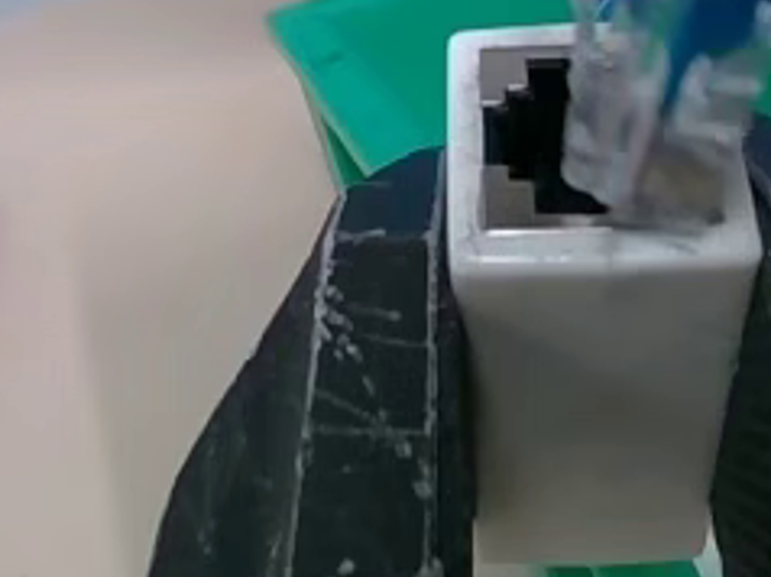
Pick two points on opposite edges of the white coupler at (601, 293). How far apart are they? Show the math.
Actual size: about 1.6 cm
Edges: (455, 293), (749, 293)
Size in pixels = 749 - 455 = 294 px
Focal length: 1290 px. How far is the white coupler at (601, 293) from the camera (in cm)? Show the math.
Distance from the camera = focal length * actual size / size in pixels = 1290 * 1.6 / 294 = 7.0 cm
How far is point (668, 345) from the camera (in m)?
0.074
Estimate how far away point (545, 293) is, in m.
0.071
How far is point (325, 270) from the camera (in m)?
0.071
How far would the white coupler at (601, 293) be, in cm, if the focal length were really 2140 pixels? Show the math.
Distance from the camera = focal length * actual size / size in pixels = 2140 * 1.6 / 294 = 11.6 cm
